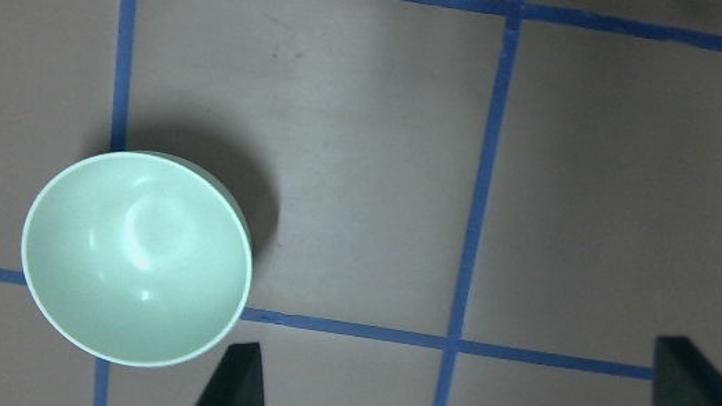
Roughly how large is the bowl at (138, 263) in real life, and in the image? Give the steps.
Actual size ≈ 13.2 cm
Opposite edges: (22, 258), (250, 258)
Size in pixels = 250 − 22 = 228 px
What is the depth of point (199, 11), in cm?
40.6
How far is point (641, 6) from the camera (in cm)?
40.9
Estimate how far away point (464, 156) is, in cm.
42.8
